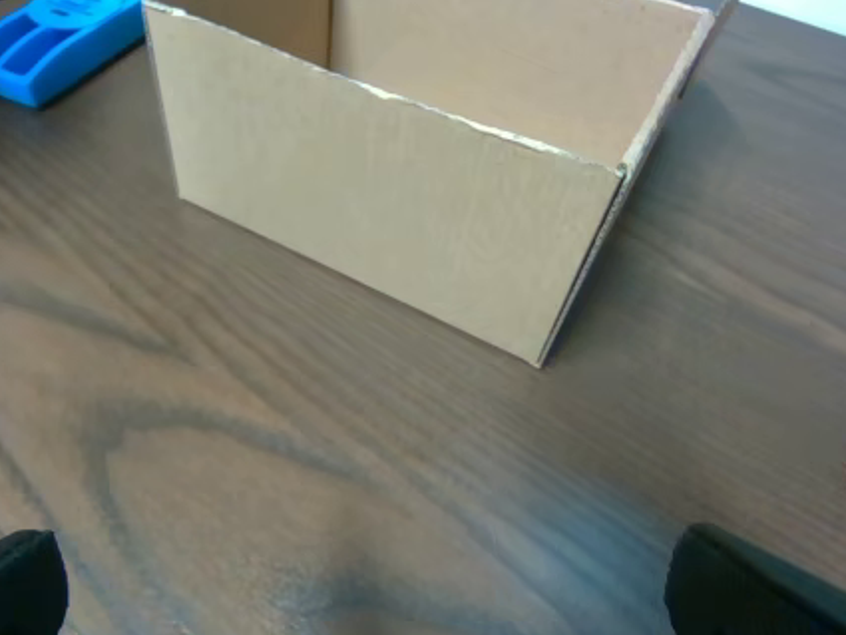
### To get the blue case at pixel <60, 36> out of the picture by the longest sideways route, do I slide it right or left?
right

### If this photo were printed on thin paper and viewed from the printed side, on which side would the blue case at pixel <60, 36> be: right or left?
left

